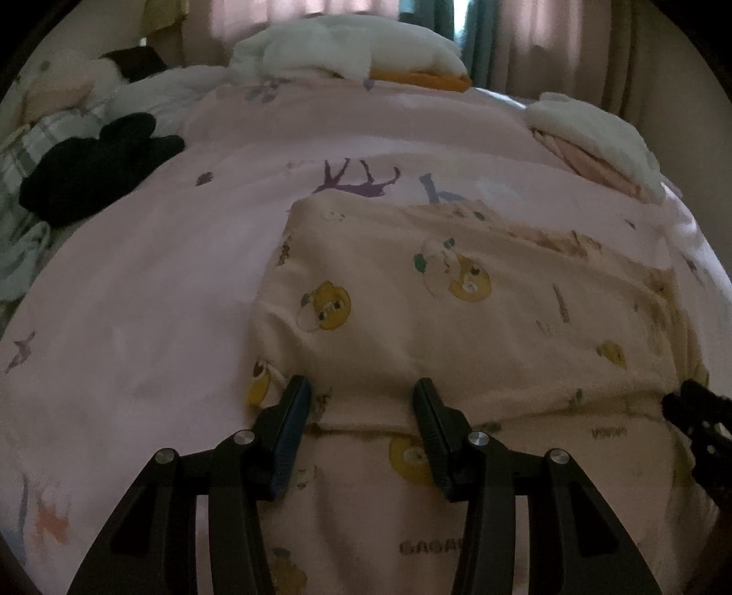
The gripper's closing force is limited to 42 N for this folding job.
- What's the camera's distance to the point at (x=451, y=443)? I need it in centimetres. Return JSON.
- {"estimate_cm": 7.6}
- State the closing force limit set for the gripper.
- 42 N
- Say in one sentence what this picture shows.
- A two-fingered black gripper reaches toward a peach-coloured patterned cloth lying partly folded on a bed.
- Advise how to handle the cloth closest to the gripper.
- Pinch it gently at an edge and lift slowly so it doesn't bunch up or drag the sheet along.
- I need to know which of the peach garment at (x=411, y=298) and the point at (x=330, y=525) is farther from the camera. Return JSON.
- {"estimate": "peach garment at (x=411, y=298)"}
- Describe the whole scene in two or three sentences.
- A dimly lit bed is covered with a pale sheet printed with animal shapes, and a peach cloth with cartoon-like prints lies on it in front of dark gripper fingers. Soft white items rest toward the far side, and a dark fuzzy item sits on the left. Curtains hang in the background with a little light coming through.
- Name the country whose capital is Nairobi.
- Kenya
- Quick check: how far is the bed at (x=137, y=284) from the peach garment at (x=411, y=298)? I need it in centimetres. Return JSON.
- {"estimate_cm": 18.4}
